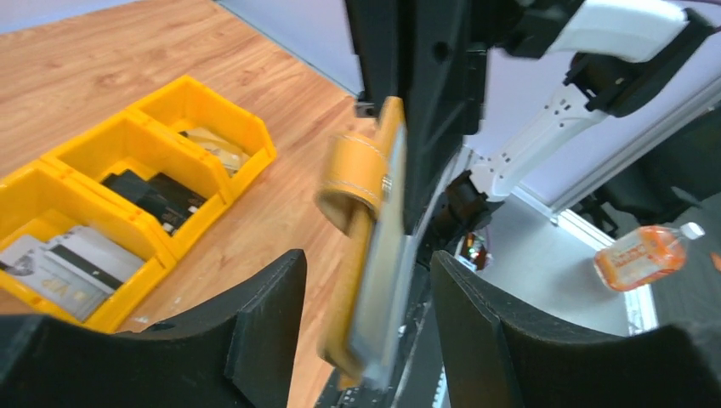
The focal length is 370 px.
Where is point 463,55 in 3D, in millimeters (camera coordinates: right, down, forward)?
(47, -73, 176)

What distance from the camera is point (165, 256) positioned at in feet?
1.41

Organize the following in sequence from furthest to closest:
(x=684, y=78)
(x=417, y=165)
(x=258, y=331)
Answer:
(x=684, y=78) > (x=417, y=165) > (x=258, y=331)

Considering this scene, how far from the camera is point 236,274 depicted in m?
0.50

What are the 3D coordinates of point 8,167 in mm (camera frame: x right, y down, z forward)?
(-451, -50, 457)

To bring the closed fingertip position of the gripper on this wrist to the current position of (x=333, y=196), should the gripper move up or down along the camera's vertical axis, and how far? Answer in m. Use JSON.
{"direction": "up", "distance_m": 0.022}

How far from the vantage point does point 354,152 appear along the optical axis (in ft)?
0.40

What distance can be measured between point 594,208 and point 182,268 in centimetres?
261.8

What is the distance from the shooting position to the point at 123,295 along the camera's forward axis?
390mm

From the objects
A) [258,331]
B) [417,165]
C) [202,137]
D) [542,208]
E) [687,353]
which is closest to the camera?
[687,353]

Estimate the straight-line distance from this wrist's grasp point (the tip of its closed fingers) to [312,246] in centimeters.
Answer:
43.2

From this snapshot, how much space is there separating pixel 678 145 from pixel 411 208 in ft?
8.93

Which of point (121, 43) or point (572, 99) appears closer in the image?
point (572, 99)

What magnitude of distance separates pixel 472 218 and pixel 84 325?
1.735ft

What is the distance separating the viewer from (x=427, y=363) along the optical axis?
0.53 m

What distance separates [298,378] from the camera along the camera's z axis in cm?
45.3

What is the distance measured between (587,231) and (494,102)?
0.41 m

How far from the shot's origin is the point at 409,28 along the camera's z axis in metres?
0.16

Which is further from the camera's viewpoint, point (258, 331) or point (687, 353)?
point (258, 331)

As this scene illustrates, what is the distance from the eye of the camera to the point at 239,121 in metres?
0.58

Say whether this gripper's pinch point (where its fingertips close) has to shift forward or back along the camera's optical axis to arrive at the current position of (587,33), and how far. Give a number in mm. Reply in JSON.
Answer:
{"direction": "forward", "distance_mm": 173}

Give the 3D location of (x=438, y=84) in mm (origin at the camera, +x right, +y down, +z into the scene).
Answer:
(31, -54, 161)

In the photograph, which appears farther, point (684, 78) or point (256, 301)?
point (684, 78)

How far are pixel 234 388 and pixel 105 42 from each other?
31.12 inches

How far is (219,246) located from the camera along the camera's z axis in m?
0.51

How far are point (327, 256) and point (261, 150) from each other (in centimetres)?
19.6

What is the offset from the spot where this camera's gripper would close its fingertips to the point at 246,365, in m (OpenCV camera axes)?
(-0.025, 0.015, -0.071)
